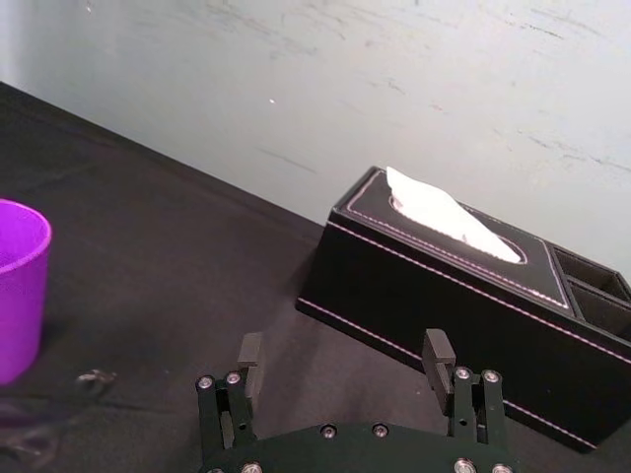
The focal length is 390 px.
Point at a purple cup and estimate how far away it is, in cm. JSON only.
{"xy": [18, 286], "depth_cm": 16.8}
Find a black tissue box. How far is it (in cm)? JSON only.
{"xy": [449, 297], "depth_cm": 26.2}
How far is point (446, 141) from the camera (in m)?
0.60
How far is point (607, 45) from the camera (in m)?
0.49
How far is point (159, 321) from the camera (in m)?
0.26
